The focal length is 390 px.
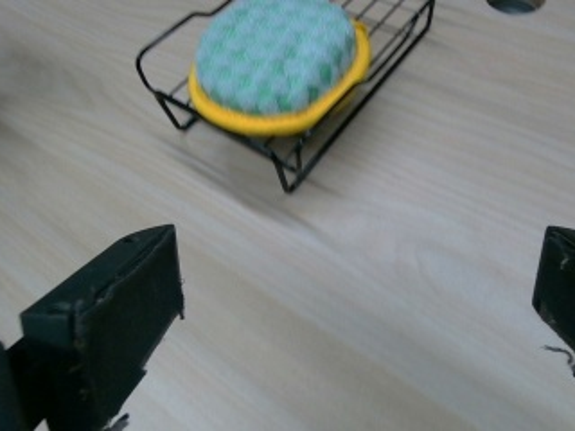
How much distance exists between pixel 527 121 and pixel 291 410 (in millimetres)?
242

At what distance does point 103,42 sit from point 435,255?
0.360m

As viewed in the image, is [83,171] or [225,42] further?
[83,171]

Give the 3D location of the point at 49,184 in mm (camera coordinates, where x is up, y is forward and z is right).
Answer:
(24, 310, -178)

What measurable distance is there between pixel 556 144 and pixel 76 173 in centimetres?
34.5

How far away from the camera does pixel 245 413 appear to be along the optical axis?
0.206 m

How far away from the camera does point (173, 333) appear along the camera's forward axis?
0.234m

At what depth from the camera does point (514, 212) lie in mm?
228

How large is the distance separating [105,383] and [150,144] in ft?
0.876

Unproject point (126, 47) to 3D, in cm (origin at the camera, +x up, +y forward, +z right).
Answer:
(15.6, 37.5, -14.8)

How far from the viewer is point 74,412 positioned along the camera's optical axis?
65mm

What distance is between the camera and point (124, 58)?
0.368m

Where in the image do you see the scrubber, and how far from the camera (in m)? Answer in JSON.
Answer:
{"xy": [277, 56], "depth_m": 0.235}

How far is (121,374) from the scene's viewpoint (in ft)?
0.234

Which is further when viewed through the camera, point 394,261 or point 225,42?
point 225,42

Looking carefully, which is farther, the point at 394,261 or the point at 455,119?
the point at 455,119

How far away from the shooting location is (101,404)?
0.066m

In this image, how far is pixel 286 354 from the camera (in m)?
0.216

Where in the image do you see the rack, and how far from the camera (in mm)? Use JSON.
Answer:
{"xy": [297, 160], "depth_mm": 259}
